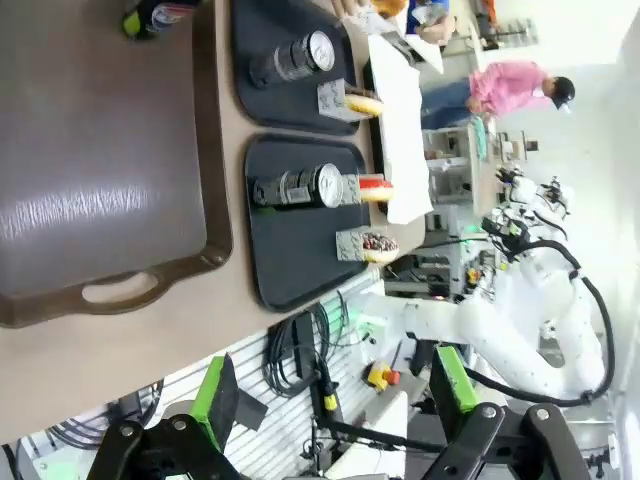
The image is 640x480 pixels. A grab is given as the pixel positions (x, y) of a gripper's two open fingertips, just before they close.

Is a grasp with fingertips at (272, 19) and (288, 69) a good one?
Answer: No

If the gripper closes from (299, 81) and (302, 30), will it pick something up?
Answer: Yes

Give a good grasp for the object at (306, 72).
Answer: [[294, 32], [313, 82]]

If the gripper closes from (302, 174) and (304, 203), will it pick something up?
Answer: No

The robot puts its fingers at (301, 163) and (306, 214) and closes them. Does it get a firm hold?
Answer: Yes

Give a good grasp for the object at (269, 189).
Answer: [[307, 159], [314, 217]]

